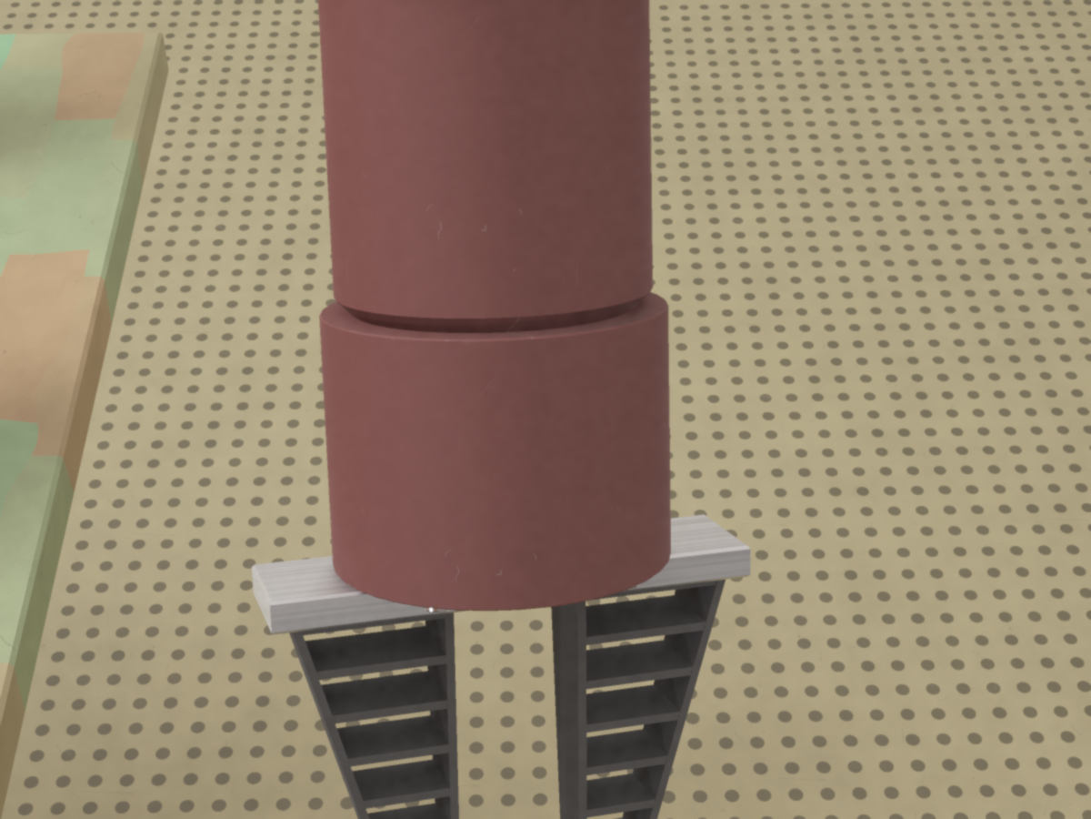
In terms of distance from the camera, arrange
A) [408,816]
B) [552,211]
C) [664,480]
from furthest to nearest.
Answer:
[408,816]
[664,480]
[552,211]

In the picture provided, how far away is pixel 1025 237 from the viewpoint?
2.297 meters

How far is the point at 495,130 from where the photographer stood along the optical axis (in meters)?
0.292

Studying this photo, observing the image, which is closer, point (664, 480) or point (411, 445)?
point (411, 445)

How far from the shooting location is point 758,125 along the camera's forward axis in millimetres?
2472

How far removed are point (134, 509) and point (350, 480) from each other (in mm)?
1701

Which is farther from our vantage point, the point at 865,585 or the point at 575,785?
the point at 865,585

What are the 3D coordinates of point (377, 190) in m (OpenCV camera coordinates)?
(-0.027, -0.036, 0.301)

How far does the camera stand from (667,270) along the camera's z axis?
7.387ft

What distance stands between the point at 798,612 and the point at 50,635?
75.0 cm

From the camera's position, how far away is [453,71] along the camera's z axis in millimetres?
291

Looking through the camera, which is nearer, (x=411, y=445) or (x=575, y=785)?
(x=411, y=445)

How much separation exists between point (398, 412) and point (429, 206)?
35 mm

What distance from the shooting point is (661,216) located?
232.9 cm

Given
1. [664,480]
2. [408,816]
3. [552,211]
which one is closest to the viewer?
[552,211]

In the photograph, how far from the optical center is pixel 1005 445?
2033 millimetres

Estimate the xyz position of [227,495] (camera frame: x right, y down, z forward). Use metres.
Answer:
(-0.341, 0.092, 1.979)

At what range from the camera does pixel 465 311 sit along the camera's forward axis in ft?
0.982

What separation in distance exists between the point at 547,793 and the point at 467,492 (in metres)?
1.443

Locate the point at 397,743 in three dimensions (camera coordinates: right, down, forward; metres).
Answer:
(-0.027, 0.061, 0.336)

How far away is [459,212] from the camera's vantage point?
0.296 metres

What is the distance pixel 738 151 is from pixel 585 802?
2.138 metres

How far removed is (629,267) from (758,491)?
169.0 centimetres
